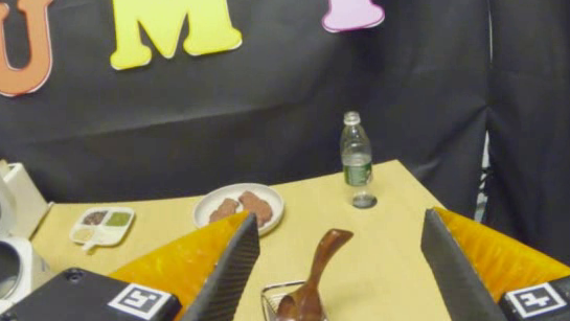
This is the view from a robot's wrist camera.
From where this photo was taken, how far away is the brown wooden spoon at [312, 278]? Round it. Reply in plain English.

0.41 metres from the camera.

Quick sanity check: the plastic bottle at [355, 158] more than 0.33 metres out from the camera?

Yes

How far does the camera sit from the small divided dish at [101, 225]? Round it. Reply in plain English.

About 0.73 metres from the camera.

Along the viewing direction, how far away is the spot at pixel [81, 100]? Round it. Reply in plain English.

0.81 metres or so.

